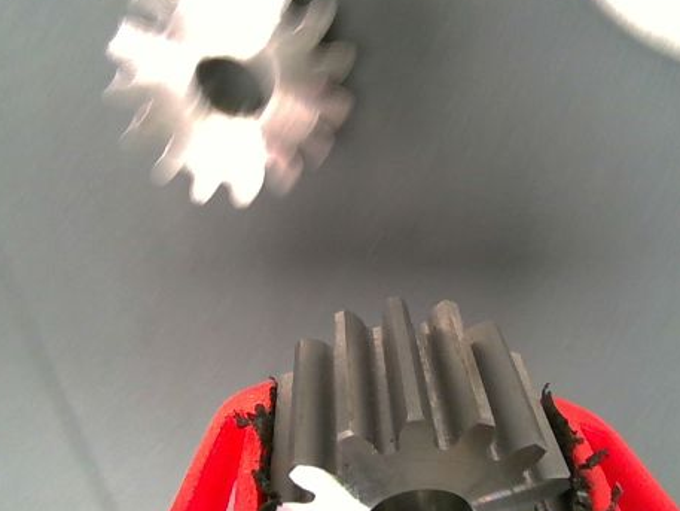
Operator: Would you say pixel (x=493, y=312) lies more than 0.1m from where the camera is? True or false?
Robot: true
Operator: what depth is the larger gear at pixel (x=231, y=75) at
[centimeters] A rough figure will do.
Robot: I'd say 13cm.
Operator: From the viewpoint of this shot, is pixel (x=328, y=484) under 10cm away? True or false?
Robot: true
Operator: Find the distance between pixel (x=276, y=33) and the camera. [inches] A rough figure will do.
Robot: Around 5in.
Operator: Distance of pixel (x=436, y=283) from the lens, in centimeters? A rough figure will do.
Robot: Around 18cm.
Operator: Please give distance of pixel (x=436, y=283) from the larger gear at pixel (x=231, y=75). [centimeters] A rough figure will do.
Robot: Looks like 9cm.
